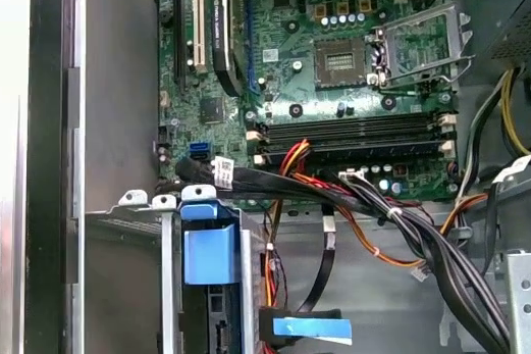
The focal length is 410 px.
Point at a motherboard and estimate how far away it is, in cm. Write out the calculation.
Position in the image: (349, 70)
Edge pixels: (159, 92), (455, 95)
Span in the image = sqrt((455 - 159)^2 + (95 - 92)^2) = 296 px
True span ≈ 24.5 cm
Depth = focal length * true span / span in the image = 410 * 24.5 / 296 = 33.9 cm
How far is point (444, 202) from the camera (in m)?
0.320
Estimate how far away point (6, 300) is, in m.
0.386
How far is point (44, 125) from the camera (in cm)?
19.6
